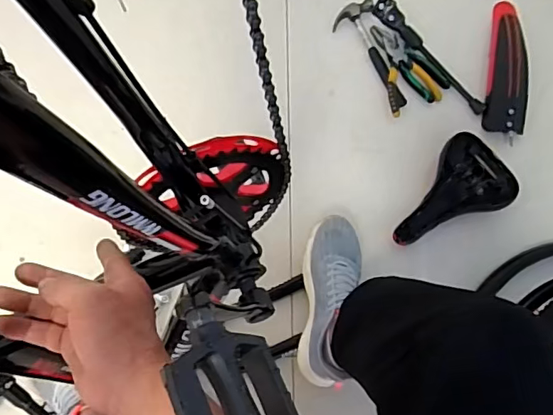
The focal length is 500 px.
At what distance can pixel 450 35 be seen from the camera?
1086 mm

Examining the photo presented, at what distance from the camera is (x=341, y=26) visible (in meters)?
1.040

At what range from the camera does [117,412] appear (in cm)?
34.6

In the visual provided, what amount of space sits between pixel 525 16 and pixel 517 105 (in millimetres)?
223

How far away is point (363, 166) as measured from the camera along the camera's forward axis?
96.0 cm

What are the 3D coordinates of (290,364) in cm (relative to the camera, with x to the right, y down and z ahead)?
(2.7, 29.1, 88.2)

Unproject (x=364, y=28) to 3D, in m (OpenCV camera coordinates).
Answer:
(0.174, -0.332, 1.031)

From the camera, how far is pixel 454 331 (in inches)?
16.90

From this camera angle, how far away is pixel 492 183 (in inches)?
35.27

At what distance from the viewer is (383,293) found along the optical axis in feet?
2.035

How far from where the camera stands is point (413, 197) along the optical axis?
3.097 ft

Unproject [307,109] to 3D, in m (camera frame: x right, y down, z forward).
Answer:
(0.063, -0.175, 0.992)

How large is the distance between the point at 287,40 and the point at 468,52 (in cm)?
37.4

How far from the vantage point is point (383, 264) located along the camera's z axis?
91.3cm

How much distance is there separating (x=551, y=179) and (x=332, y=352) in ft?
2.138
